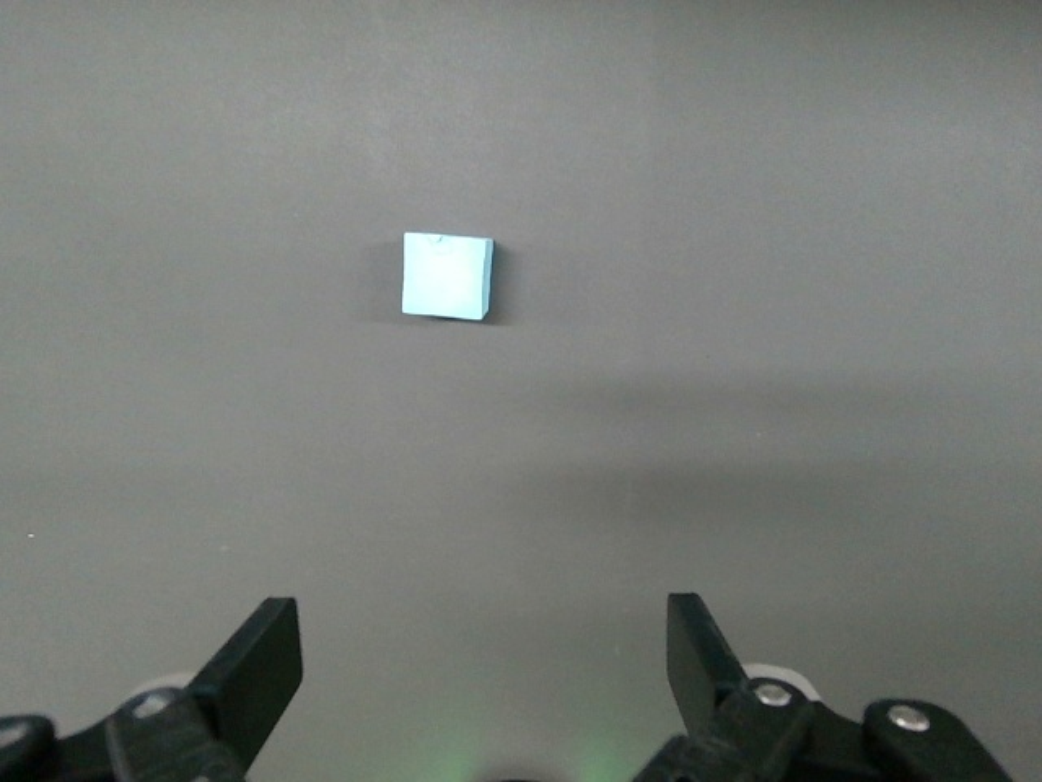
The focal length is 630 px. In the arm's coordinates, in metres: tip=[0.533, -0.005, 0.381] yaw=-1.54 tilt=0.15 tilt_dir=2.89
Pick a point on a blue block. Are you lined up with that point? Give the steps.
Blue block: at (446, 281)
Spot straight below the gripper: (533, 364)
Offset right in the picture: about -0.063 m
Offset up in the picture: about 0.075 m
Picture right, in the arm's axes = (cos(yaw), sin(yaw)) = (cos(-1.54), sin(-1.54)) = (0.031, -1.000)
Picture up, in the arm's axes = (-sin(yaw), cos(yaw)) = (1.000, 0.031)
Move = offset right * picture right + offset up * picture up = -0.063 * (0.031, -1.000) + 0.075 * (1.000, 0.031) = (0.073, 0.065) m
Target = tip + move = (0.533, -0.005) + (0.073, 0.065) = (0.606, 0.060) m
Length of the move = sqrt(0.073^2 + 0.065^2) = 0.098 m
Lined up (within 0.02 m)? 0.098 >= 0.02, so no
